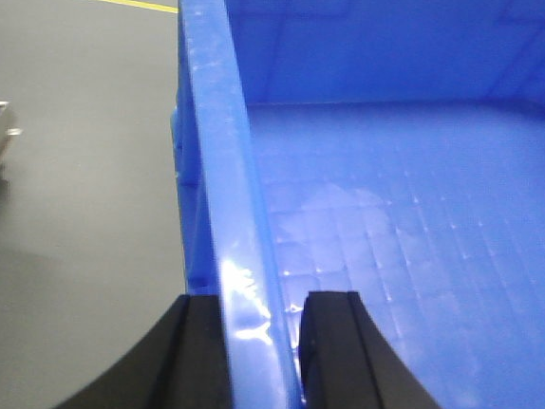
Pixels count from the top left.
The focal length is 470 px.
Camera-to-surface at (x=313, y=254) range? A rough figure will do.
12 inches
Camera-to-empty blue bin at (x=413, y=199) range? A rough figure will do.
13 inches
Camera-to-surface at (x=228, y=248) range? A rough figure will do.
4 inches
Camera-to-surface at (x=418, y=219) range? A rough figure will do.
13 inches
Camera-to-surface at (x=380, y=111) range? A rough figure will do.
15 inches
